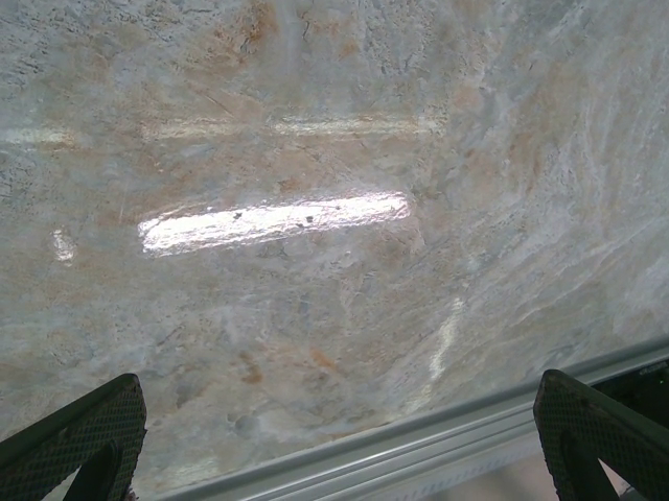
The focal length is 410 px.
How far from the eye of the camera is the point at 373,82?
16.5cm

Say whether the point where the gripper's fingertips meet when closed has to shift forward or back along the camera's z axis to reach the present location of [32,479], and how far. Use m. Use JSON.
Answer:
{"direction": "back", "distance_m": 0.033}

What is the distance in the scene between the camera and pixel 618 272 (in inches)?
12.78

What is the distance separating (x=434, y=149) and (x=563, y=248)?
146mm

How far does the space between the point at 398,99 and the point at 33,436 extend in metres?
0.162

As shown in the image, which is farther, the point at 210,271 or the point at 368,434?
the point at 368,434

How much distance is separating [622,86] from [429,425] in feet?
0.934

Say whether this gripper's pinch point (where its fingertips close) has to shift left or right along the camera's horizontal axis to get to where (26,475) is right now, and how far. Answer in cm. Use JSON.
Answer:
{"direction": "left", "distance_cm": 4.8}

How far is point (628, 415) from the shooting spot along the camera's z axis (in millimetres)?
68

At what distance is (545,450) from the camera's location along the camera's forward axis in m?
0.091

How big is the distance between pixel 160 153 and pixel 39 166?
4.0cm

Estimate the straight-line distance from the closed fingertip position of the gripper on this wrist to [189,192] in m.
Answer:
0.107

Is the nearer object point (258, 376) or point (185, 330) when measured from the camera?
point (185, 330)

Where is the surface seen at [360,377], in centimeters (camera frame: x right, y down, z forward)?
(1.8, 8.4, 27.9)

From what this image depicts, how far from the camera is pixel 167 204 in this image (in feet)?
0.536

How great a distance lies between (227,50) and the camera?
140 mm

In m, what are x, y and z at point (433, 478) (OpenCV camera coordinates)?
(0.106, 0.237, 0.430)

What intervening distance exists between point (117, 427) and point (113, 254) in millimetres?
101

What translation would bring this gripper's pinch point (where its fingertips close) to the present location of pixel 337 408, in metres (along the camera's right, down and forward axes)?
(0.001, 0.077, 0.195)

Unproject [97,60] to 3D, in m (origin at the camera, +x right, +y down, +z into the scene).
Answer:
(-0.075, -0.062, 0.129)

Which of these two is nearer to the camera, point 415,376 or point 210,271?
point 210,271

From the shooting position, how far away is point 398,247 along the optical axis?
0.222 meters

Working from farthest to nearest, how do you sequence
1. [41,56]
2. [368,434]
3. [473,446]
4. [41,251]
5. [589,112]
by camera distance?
[473,446]
[368,434]
[589,112]
[41,251]
[41,56]

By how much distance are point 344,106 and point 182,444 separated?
0.221 m

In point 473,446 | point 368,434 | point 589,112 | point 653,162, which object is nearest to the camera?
point 589,112

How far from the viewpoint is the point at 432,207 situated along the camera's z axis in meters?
0.214

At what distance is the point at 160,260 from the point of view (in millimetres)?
176
